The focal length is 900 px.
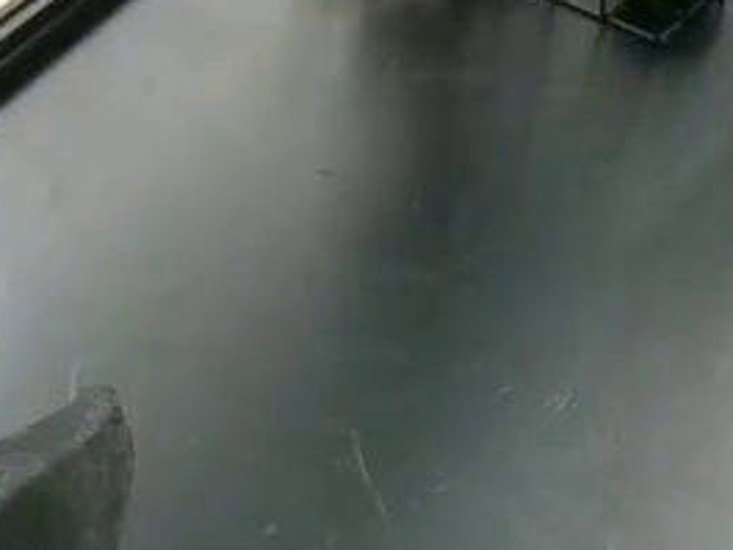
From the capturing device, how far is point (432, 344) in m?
0.311

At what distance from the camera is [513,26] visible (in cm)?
42.2

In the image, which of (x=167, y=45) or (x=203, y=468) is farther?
(x=167, y=45)

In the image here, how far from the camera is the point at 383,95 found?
0.395 m

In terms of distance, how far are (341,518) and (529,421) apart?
68 millimetres

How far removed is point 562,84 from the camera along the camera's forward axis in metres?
0.392

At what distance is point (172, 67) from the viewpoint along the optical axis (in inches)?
16.44

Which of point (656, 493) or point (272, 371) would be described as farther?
point (272, 371)

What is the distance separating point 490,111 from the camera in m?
0.384

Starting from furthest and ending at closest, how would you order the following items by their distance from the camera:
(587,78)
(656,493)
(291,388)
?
(587,78), (291,388), (656,493)

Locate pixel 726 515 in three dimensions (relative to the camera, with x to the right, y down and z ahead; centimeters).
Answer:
(10.7, 7.1, 26.5)

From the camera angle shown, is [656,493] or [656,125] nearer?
[656,493]

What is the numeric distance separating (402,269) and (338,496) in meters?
0.092

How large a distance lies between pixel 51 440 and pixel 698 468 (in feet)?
0.765

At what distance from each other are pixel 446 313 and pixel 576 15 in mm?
187

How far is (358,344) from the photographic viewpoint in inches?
12.31

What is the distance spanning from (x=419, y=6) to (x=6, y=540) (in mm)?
396

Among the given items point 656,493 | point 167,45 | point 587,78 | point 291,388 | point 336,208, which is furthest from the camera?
point 167,45

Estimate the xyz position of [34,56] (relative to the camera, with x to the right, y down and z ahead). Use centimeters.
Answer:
(-15.8, -10.4, 42.5)

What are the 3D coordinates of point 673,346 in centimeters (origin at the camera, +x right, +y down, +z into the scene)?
(10.4, 2.4, 30.3)

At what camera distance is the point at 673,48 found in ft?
1.325

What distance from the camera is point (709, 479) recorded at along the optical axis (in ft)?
0.893
